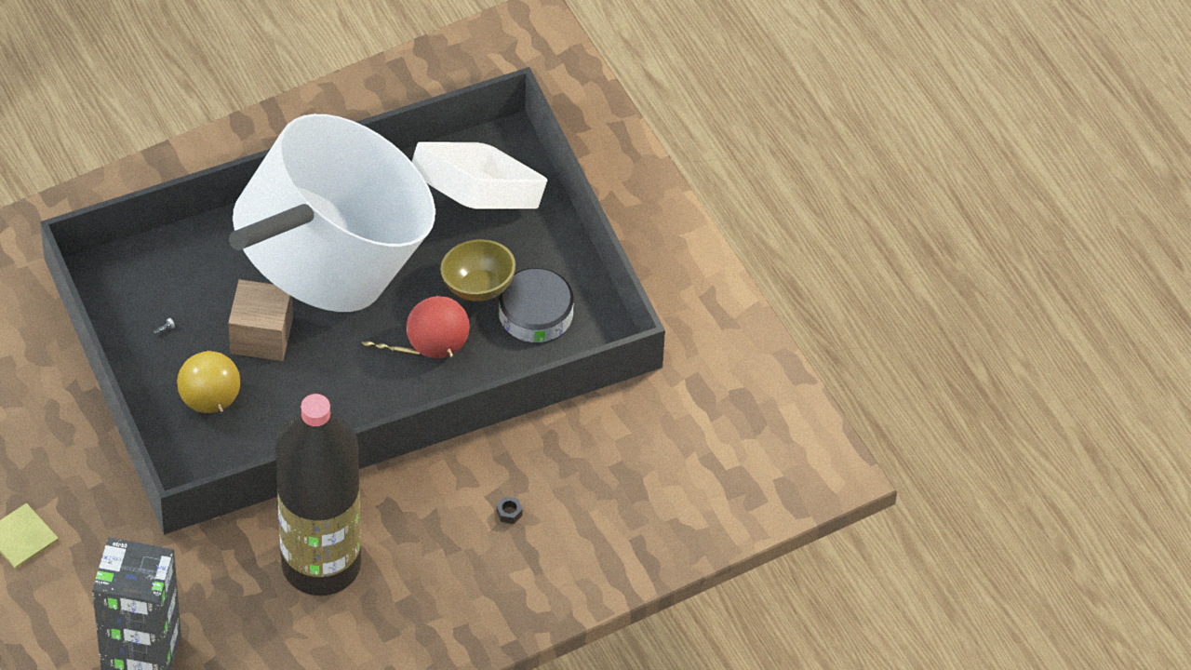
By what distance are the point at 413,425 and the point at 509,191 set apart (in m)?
0.32

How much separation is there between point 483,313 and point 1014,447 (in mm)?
975

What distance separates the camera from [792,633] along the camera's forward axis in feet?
19.87

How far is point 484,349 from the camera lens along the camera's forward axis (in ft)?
18.05

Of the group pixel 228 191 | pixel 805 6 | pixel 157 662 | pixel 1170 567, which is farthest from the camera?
pixel 805 6

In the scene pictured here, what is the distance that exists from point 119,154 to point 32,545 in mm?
1207

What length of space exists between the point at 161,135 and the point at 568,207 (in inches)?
40.00

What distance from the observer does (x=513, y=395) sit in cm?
541.7

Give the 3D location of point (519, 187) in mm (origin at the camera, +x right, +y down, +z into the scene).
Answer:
(-87, -168, 5535)

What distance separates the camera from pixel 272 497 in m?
5.38

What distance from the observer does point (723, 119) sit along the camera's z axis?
6.51 meters

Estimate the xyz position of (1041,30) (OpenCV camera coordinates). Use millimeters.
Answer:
(608, -415, 6606)

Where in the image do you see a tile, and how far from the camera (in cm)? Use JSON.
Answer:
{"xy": [24, 536], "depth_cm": 534.2}

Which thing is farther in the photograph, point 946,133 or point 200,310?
point 946,133

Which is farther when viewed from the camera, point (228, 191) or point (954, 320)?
point (954, 320)

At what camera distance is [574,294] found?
5.55 m

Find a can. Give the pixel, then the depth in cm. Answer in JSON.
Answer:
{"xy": [536, 305], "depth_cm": 549.5}

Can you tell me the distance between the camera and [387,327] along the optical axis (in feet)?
18.10

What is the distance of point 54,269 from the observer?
550.7 cm
